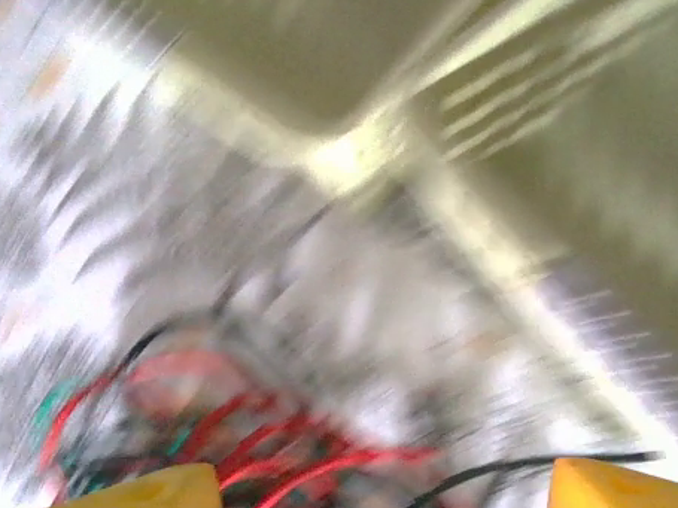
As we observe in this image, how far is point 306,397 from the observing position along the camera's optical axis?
0.221 m

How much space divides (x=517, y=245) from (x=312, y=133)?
0.101 m

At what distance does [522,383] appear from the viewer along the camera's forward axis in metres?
0.209

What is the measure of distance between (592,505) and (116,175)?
0.244m

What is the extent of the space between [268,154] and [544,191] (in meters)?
0.118

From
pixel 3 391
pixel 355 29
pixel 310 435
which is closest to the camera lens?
pixel 310 435

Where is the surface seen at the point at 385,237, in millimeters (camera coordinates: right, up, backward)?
(19, 7, -236)

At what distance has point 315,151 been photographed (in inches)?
10.00

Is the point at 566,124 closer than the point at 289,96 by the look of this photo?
Yes

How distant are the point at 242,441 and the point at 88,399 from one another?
66 millimetres

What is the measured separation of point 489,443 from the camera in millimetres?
205

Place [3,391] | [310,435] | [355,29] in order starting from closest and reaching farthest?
[310,435] → [3,391] → [355,29]

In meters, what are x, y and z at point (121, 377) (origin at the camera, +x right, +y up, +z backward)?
(-0.086, -0.049, -0.236)

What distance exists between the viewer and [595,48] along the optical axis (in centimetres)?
24.3

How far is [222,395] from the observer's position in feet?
0.745

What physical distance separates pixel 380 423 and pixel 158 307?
102mm

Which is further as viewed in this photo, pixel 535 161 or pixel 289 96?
pixel 289 96

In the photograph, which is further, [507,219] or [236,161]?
[236,161]

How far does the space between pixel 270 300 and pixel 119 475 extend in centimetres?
8.7

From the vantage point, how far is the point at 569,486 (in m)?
0.082

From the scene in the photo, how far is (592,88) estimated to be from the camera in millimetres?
238

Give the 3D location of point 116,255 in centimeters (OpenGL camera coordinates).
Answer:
(-9.4, -0.1, -25.4)

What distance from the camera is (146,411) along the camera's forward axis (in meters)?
0.230
